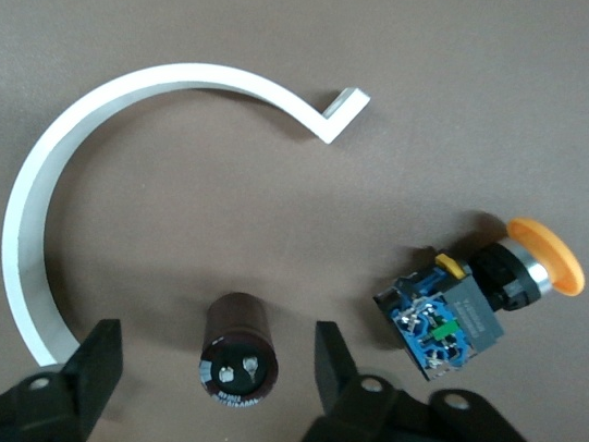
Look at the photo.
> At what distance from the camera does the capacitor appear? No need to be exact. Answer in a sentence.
The capacitor has a depth from the camera of 0.15 meters.
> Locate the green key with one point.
There isn't a green key in this view.
